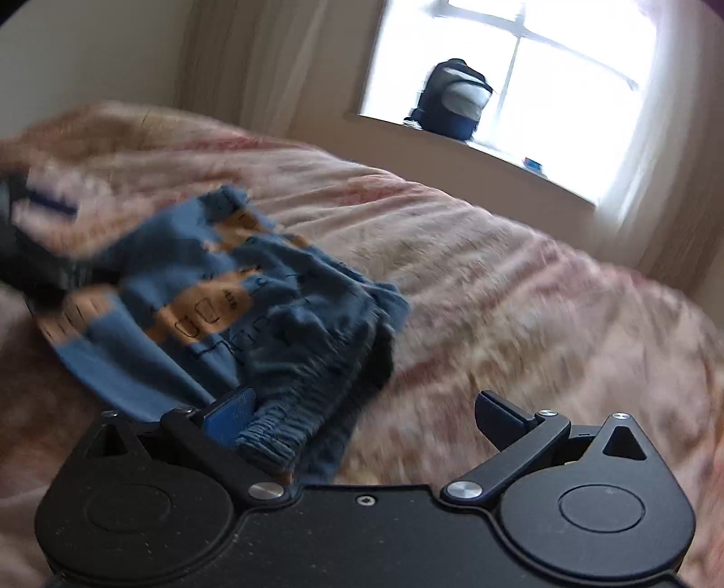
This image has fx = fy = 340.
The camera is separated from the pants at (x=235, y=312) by 181 mm.
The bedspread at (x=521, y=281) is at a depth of 277 mm.
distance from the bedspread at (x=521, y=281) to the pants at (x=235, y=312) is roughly 233 mm
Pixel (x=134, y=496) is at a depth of 45 mm.
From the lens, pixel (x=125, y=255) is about 193 mm away.
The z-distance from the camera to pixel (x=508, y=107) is 1544 mm.
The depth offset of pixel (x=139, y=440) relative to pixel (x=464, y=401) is -95 mm.
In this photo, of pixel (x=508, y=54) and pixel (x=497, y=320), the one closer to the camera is pixel (x=497, y=320).
